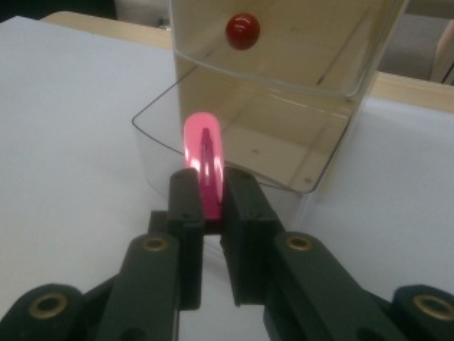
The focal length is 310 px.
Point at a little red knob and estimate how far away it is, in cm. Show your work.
Location: (242, 30)
Endpoints: (226, 31), (259, 31)
Span in pixels = 259 - 226 = 33 px
Physical span: about 1.6 cm
Depth = focal length * physical span / span in pixels = 310 * 1.6 / 33 = 15.0 cm
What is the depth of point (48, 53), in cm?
46.1
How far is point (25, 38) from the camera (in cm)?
50.5
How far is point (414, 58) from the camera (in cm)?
145.1
